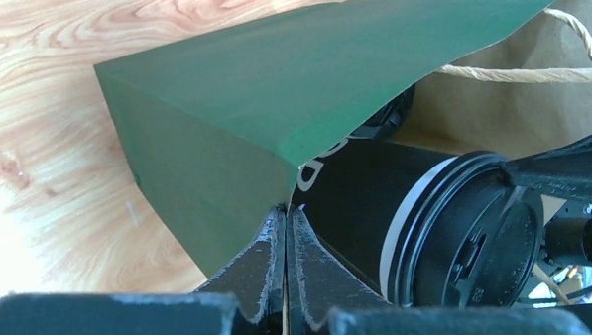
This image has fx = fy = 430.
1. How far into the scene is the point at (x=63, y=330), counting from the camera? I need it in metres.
around 0.03 metres
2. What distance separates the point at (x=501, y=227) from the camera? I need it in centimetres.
around 18 centimetres
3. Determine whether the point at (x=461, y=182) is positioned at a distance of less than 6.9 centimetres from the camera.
no
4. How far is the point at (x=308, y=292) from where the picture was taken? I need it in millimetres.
around 77 millimetres
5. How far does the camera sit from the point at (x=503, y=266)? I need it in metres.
around 0.19 metres
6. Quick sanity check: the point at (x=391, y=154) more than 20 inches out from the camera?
no
